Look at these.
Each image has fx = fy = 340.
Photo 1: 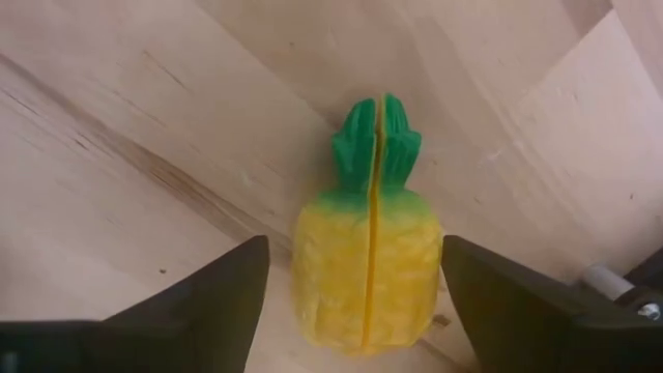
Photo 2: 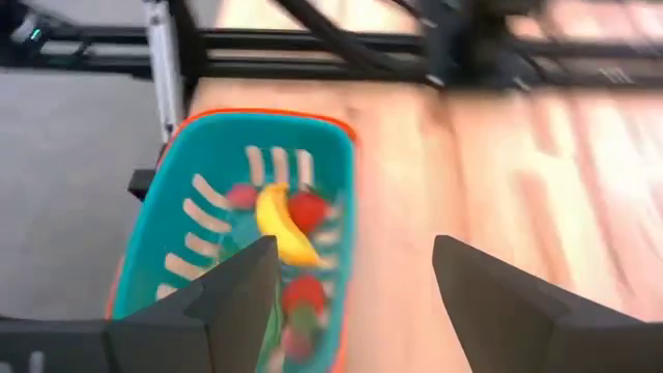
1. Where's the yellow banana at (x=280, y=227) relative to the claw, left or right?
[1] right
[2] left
[2] left
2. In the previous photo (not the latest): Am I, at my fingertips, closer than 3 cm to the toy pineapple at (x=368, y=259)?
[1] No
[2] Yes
[2] Yes
